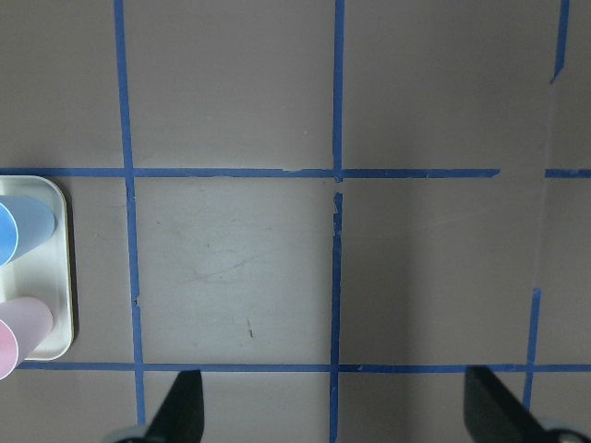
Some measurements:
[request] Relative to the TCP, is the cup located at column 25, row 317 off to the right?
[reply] No
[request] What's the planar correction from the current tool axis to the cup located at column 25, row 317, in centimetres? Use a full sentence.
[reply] The in-plane displacement from the gripper axis to the cup located at column 25, row 317 amounts to 31.1 centimetres left and 7.9 centimetres down.
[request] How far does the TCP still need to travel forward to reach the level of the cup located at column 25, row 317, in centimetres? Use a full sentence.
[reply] Along the tool axis, the cup located at column 25, row 317 sits beyond the tool tip by 29.4 centimetres.
